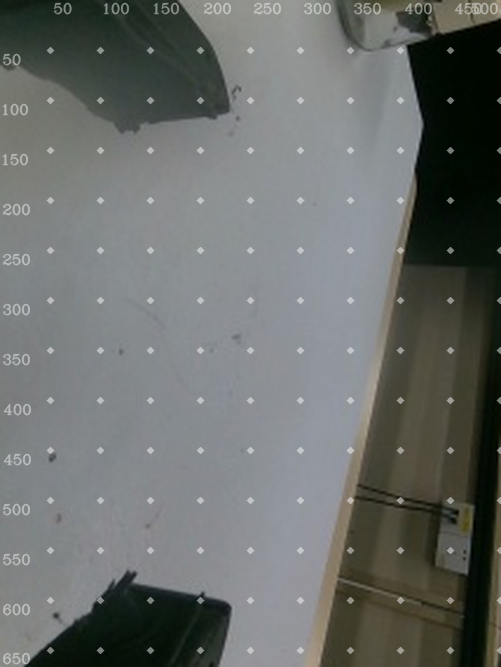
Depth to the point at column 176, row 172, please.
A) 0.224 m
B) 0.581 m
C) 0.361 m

A

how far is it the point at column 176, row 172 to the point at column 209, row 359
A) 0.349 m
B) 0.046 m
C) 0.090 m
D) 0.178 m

C

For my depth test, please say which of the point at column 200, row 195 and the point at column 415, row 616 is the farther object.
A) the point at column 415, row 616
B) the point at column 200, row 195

A

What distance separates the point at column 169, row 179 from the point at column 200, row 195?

0.023 m

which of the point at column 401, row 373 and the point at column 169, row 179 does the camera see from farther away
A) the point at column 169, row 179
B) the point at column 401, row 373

B

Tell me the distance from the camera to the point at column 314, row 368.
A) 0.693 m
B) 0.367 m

B

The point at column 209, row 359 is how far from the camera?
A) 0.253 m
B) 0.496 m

A

